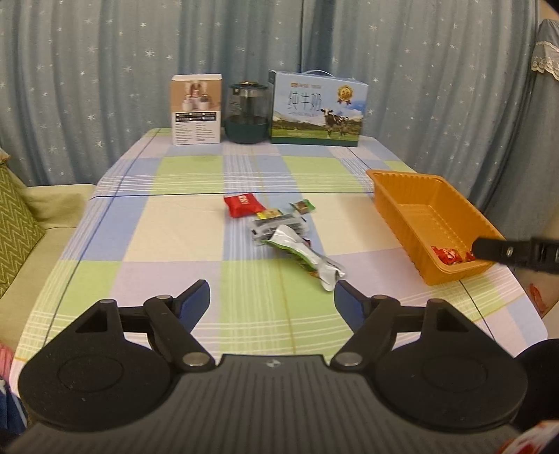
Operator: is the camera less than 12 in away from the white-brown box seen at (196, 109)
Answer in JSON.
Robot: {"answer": false}
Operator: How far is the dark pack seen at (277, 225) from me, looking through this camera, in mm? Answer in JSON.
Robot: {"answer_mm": 388}
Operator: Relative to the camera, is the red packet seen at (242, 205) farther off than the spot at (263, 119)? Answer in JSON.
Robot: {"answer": false}
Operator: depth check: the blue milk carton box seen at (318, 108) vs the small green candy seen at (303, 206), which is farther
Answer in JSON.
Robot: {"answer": "blue milk carton box"}
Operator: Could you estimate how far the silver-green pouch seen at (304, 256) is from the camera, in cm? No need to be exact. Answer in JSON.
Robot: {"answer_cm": 33}
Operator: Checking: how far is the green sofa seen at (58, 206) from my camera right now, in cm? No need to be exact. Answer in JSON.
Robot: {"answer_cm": 79}
